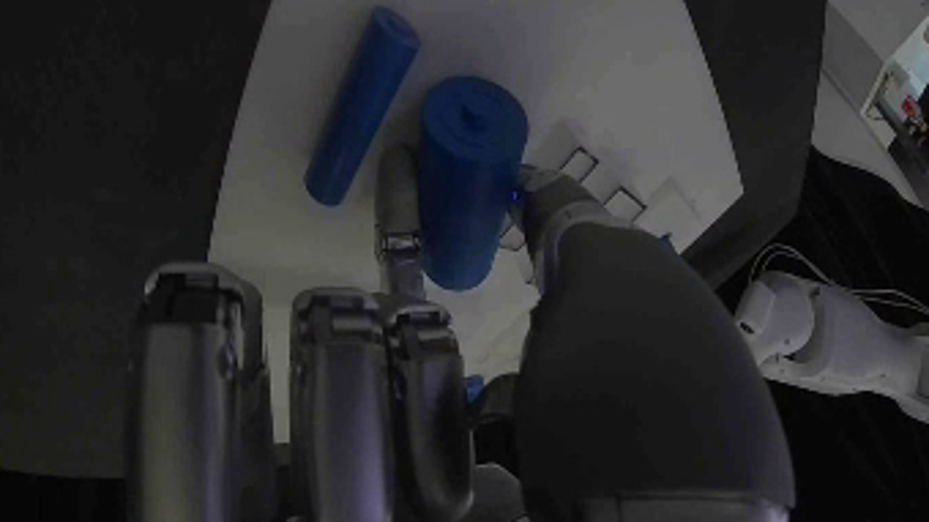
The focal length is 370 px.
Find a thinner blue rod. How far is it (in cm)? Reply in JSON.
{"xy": [362, 105], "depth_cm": 9.1}
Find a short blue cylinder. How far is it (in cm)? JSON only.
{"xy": [468, 173], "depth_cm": 10.3}
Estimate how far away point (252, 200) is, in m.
0.113
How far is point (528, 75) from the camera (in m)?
0.124
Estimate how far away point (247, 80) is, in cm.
8.6
